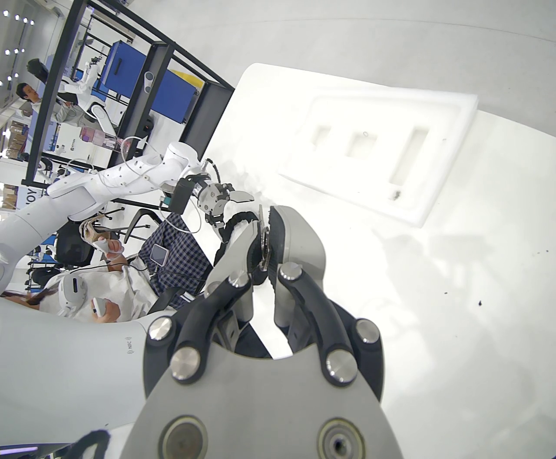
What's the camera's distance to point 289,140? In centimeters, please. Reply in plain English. The camera sees point 289,140 at a depth of 51.7 centimeters.
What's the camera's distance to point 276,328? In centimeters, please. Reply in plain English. The camera sees point 276,328 at a depth of 47.5 centimeters.
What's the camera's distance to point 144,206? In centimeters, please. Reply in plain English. The camera sees point 144,206 at a depth of 112.7 centimeters.
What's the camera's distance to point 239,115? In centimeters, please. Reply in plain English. The camera sees point 239,115 at a depth of 66.3 centimeters.
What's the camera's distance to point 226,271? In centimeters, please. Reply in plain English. The camera sees point 226,271 at a depth of 9.3 centimeters.
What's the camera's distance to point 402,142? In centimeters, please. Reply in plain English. The camera sees point 402,142 at a depth of 33.5 centimeters.
